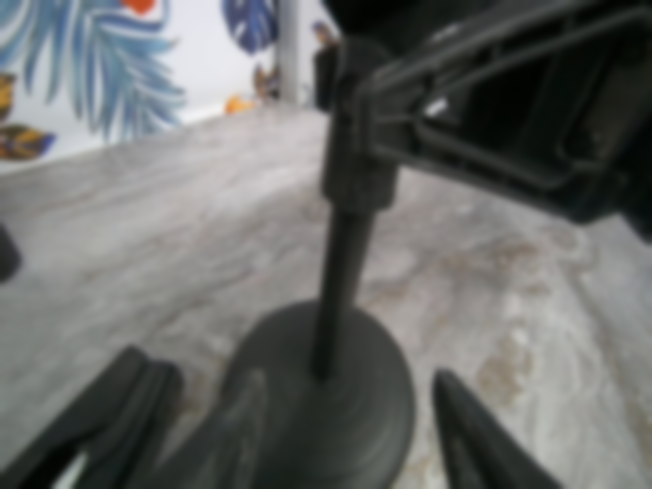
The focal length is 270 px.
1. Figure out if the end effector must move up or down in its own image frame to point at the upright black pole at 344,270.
up
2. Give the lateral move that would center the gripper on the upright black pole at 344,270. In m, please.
left 0.003
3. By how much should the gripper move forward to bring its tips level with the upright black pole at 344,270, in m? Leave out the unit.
0.020
